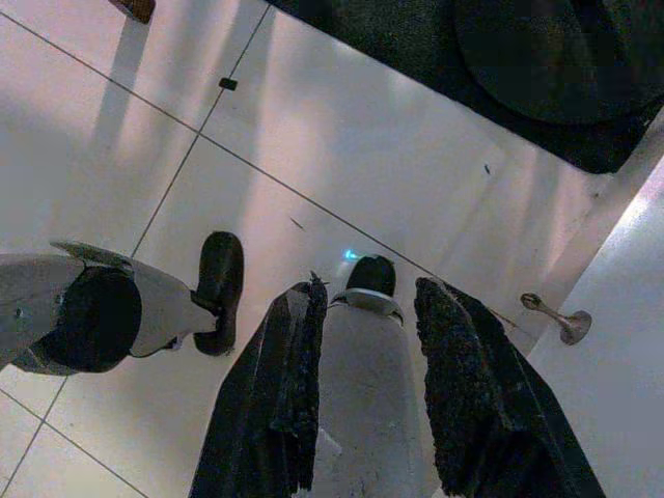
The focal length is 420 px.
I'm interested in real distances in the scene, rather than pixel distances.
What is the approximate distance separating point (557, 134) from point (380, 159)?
0.260 meters

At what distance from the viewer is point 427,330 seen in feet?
0.344

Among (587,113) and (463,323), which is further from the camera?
(587,113)

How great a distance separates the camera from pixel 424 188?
0.640m

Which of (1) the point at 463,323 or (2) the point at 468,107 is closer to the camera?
(1) the point at 463,323

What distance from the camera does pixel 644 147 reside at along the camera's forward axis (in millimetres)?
566

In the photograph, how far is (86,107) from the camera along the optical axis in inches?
28.47

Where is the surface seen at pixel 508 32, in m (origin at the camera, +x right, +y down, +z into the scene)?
(0.262, -0.308, 0.620)

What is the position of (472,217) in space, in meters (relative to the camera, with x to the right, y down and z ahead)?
(0.211, -0.035, 0.630)

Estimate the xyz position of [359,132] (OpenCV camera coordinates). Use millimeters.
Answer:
(43, -169, 654)

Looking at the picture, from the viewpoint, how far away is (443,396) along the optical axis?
0.283ft

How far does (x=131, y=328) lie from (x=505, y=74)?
59.5cm

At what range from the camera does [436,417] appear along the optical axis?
0.291ft

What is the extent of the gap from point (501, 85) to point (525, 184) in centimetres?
14.9

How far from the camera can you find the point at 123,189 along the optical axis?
0.702m

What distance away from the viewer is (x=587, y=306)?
482 millimetres

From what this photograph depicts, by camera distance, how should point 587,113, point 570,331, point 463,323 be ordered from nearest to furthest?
point 463,323
point 570,331
point 587,113

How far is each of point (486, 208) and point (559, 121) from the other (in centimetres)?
16.0

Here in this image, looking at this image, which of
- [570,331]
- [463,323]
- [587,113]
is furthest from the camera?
[587,113]

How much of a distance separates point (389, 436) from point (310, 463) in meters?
0.066

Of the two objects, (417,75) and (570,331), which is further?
(417,75)

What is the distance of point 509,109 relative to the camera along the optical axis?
0.620 meters
